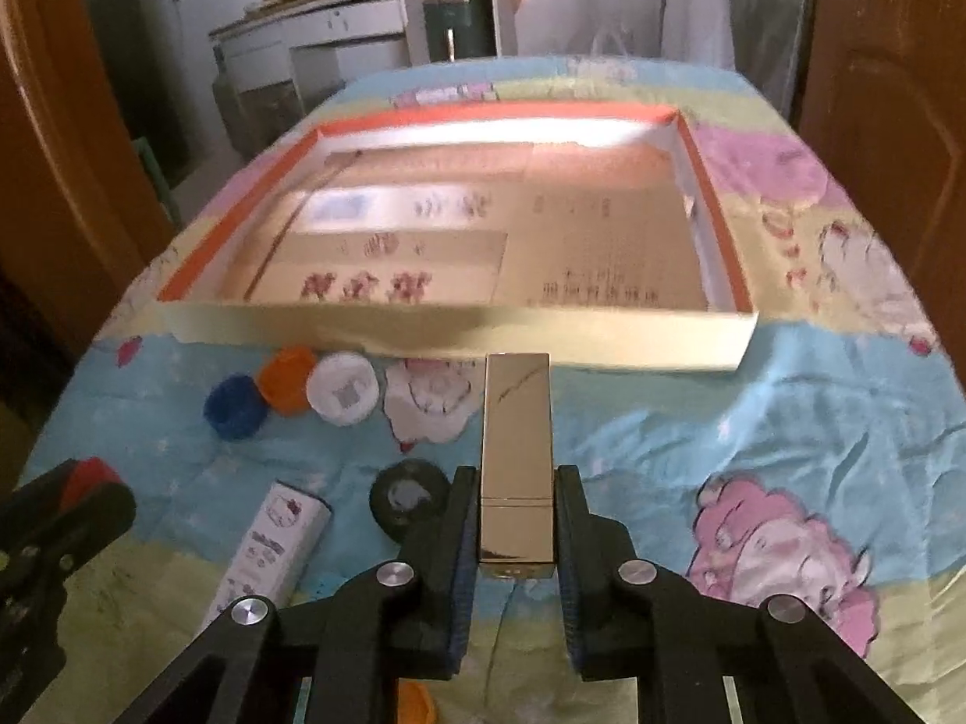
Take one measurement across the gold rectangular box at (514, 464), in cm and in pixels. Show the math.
True size: about 1.8 cm
Endpoints: (481, 464), (554, 464)
Size in pixels = 554 - 481 = 73 px
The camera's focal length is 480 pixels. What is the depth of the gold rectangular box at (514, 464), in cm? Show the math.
Distance = focal length * true size / size in pixels = 480 * 1.8 / 73 = 11.8 cm
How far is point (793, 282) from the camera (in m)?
0.225
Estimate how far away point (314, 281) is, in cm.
25.0
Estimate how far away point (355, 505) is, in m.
0.164
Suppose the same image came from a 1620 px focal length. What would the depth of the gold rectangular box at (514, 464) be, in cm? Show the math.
Distance = focal length * true size / size in pixels = 1620 * 1.8 / 73 = 39.9 cm
